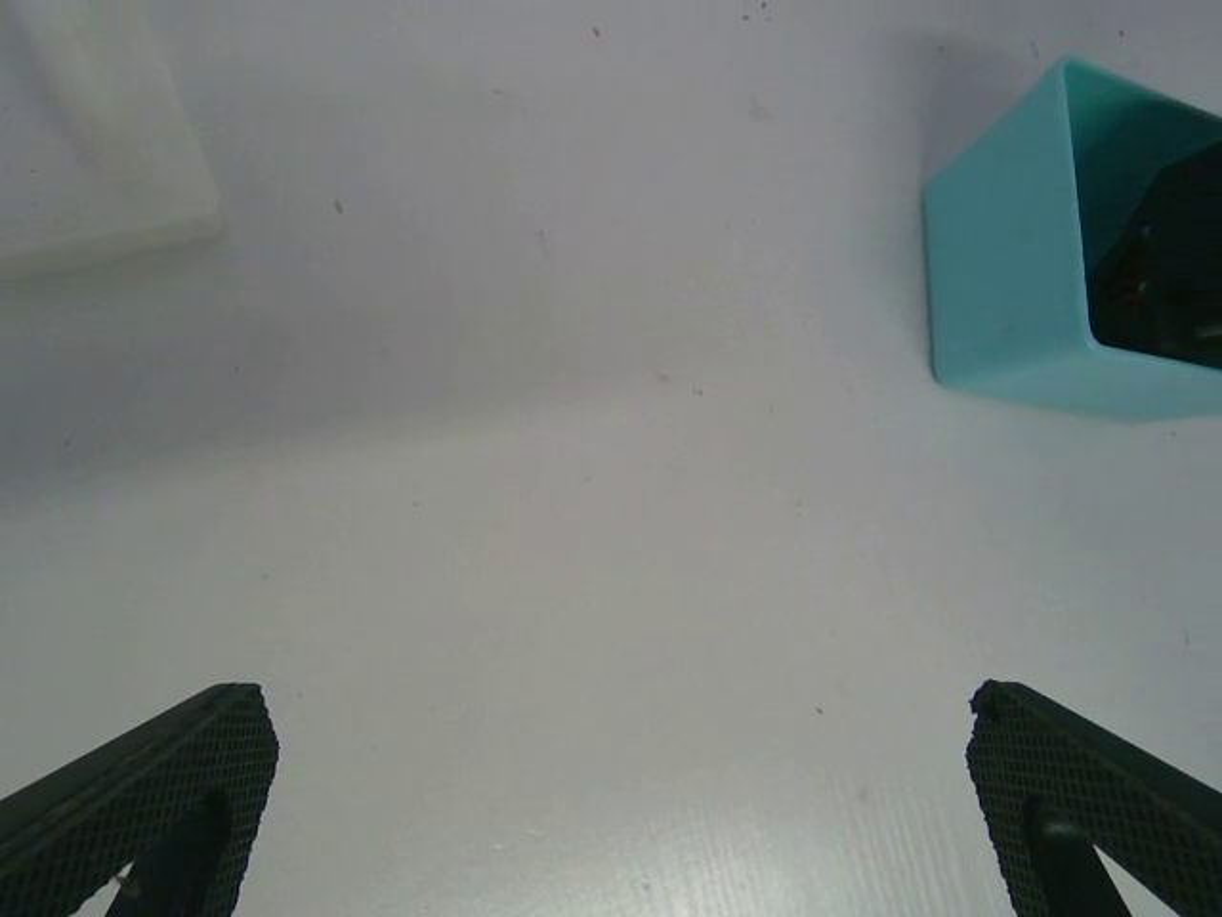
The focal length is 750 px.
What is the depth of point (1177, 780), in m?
0.066
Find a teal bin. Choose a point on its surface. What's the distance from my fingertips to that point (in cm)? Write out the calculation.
Where the fingertips would meet: at (614, 735), depth ≈ 9.5 cm
Teal bin: at (1028, 209), depth ≈ 26.0 cm
Forward = object depth - fingertip depth = 26.0 - 9.5 = 16.5 cm
Right of the fingertips ≈ 14.6 cm
Down from the fingertips ≈ -12.4 cm
Total distance = sqrt(forward^2 + right^2 + down^2) = sqrt(16.5^2 + 14.6^2 + (-12.4)^2) = 25.3 cm
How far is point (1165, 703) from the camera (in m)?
0.327
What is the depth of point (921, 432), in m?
0.297
